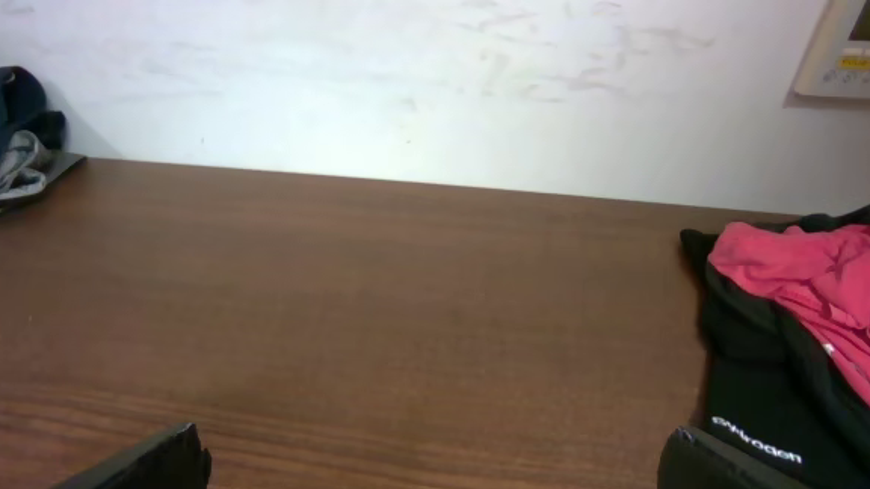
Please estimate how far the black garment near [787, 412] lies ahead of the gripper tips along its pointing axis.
18.2 cm.
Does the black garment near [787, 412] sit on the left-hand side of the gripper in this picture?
Nope.
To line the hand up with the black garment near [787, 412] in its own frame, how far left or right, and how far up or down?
23.3 cm to the right / 14.7 cm down.
